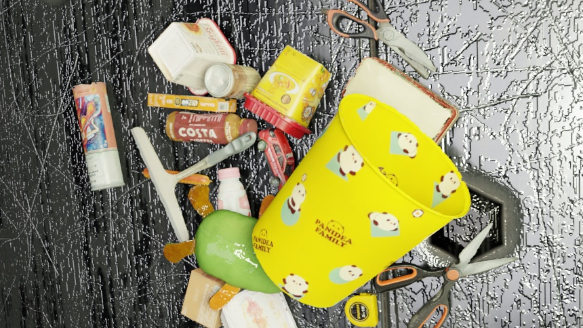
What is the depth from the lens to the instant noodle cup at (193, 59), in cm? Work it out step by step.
Opposite edges: (218, 26), (167, 80)
Physical span across the view ≈ 13.4 cm
Apparent span = √((218 − 167)² + (80 − 26)²) = 74 px
Focal length ≈ 620 px
Distance from the camera = focal length × physical span / apparent span = 620 × 13.4 / 74 = 112.3 cm
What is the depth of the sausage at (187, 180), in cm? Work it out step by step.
Opposite edges: (141, 172), (211, 181)
Physical span across the view ≈ 14.0 cm
Apparent span = √((211 − 141)² + (181 − 172)²) = 71 px
Distance from the camera = focal length × physical span / apparent span = 620 × 14.0 / 71 = 122.3 cm
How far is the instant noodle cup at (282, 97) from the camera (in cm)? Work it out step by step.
Opposite edges: (309, 56), (271, 124)
Physical span across the view ≈ 13.1 cm
Apparent span = √((309 − 271)² + (124 − 56)²) = 78 px
Distance from the camera = focal length × physical span / apparent span = 620 × 13.1 / 78 = 104.1 cm
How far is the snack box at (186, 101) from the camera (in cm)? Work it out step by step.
Opposite edges: (147, 99), (236, 106)
Physical span across the view ≈ 16.8 cm
Apparent span = √((236 − 147)² + (106 − 99)²) = 89 px
Distance from the camera = focal length × physical span / apparent span = 620 × 16.8 / 89 = 117.0 cm
